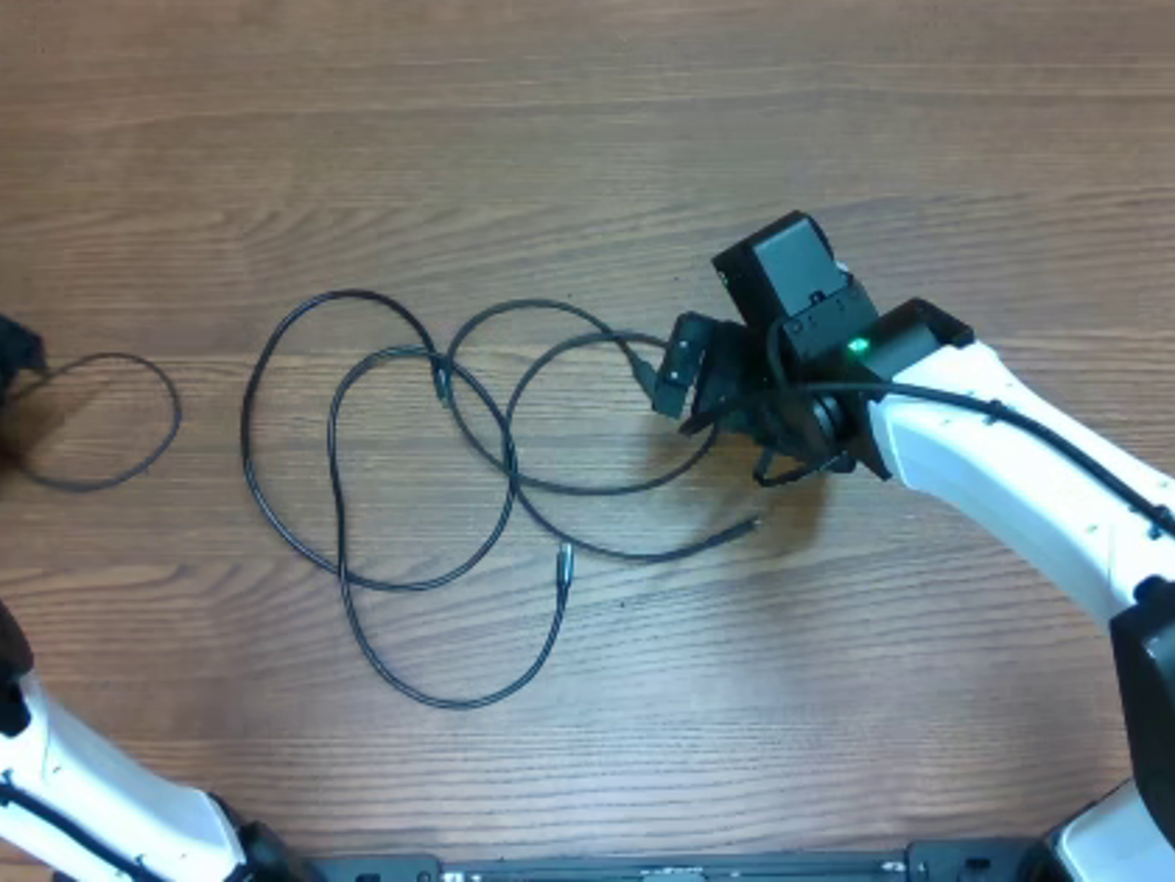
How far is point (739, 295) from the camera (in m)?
0.708
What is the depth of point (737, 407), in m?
0.795
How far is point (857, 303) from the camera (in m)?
0.683
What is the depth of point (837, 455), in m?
0.809
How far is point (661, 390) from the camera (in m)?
0.811
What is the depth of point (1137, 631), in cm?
44.3
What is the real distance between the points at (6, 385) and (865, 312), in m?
0.536
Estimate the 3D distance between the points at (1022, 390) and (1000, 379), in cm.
1.3
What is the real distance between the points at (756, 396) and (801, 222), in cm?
12.7
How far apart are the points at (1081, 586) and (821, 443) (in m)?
0.163
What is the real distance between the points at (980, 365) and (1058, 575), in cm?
10.8
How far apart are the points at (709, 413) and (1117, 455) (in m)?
0.306
